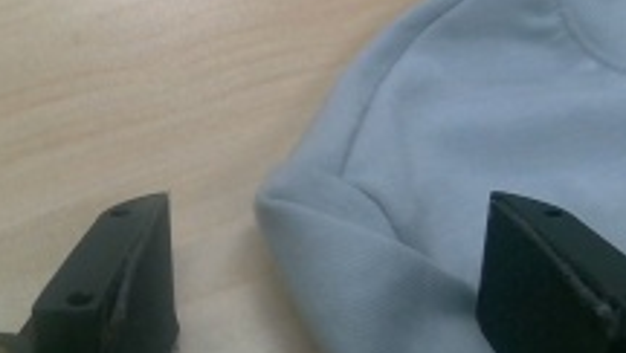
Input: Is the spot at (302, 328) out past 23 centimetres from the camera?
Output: no
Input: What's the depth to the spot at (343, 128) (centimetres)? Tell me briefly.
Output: Measured from the camera, the spot at (343, 128) is 11.1 centimetres away.
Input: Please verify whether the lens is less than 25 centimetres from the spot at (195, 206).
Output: yes
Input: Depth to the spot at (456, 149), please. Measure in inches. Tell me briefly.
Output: The distance from the camera to the spot at (456, 149) is 4.6 inches.
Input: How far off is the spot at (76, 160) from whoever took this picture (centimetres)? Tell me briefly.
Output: Seen from the camera, the spot at (76, 160) lies at a depth of 11.7 centimetres.
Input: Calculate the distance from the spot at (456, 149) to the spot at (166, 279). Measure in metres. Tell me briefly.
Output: distance from the spot at (456, 149) to the spot at (166, 279) is roughly 0.059 metres
